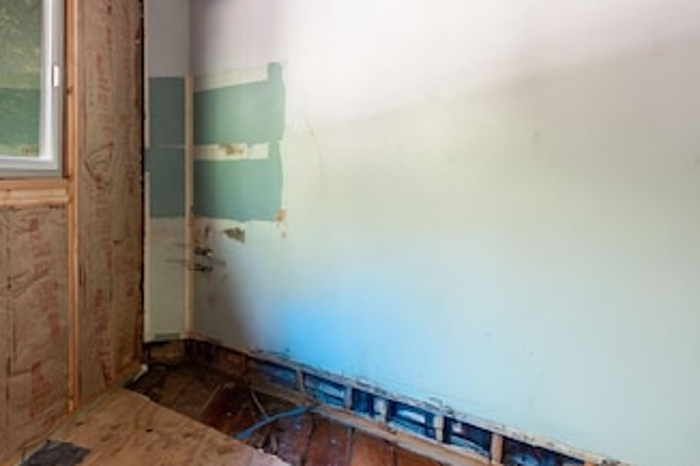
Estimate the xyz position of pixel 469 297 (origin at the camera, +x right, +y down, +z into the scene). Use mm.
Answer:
(447, 246, 2073)

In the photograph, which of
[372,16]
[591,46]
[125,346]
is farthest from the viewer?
[125,346]

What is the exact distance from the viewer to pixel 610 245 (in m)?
1.84

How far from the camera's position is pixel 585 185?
1845mm

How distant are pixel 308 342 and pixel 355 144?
1.06 meters

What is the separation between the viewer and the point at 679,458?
1.85m

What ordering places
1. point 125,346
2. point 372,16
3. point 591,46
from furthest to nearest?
point 125,346
point 372,16
point 591,46

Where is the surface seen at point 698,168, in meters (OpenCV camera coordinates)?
(1.08, -0.23, 1.71)

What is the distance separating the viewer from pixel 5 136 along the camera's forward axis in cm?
164

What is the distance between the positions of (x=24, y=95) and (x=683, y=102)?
2504 mm

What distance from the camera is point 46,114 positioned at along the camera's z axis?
180cm

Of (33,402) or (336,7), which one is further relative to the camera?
(336,7)

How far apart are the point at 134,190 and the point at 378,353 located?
5.32ft

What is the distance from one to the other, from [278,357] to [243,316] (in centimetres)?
31

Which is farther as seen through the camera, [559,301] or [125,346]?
[125,346]

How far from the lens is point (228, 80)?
2.49 m

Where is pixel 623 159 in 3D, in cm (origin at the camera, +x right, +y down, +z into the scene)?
(90, -28, 179)

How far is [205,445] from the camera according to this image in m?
2.05

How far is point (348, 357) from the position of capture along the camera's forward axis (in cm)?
237

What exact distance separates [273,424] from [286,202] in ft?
3.60

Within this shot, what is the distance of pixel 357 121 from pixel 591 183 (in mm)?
964

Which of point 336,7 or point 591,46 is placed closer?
point 591,46

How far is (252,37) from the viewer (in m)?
2.40
